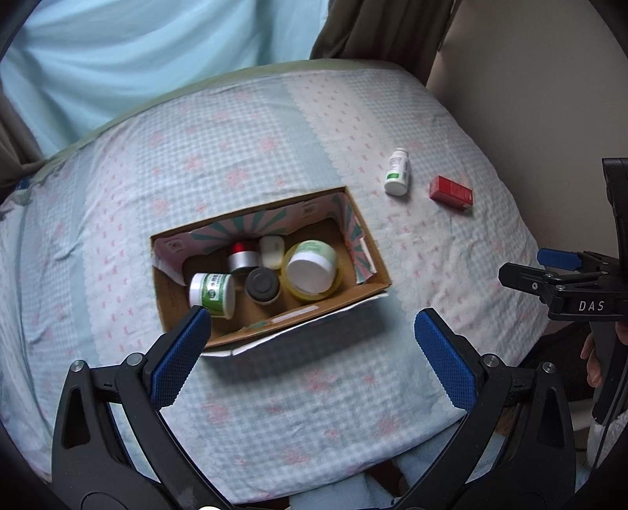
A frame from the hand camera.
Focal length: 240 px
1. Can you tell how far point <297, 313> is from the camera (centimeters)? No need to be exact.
approximately 31 centimeters
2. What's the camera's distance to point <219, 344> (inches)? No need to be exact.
approximately 10 inches
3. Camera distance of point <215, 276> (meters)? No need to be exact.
approximately 0.32 meters
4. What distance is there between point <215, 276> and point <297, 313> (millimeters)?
approximately 127 millimeters
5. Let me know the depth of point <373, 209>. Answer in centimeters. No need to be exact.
approximately 46 centimeters
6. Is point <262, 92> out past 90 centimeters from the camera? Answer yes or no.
no
